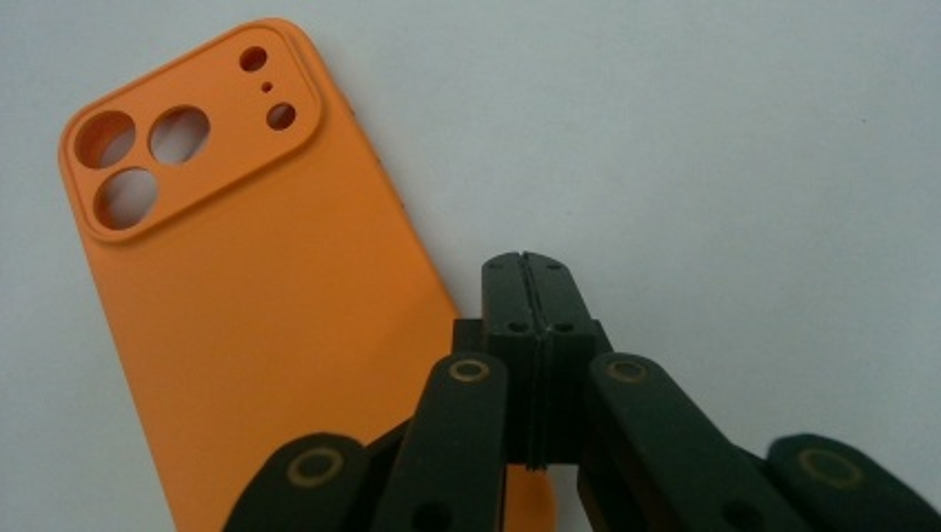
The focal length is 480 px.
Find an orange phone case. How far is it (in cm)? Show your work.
Pixel: (278, 307)
Edge pixels: (113, 337), (393, 191)
Span in the image = √((393 − 113)² + (337 − 191)²) = 316 px
Actual span ≈ 7.5 cm
Depth = focal length × actual span / span in the image = 480 × 7.5 / 316 = 11.4 cm
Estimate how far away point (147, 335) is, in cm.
11.3
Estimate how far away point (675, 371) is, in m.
0.110
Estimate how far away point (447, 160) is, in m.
0.129
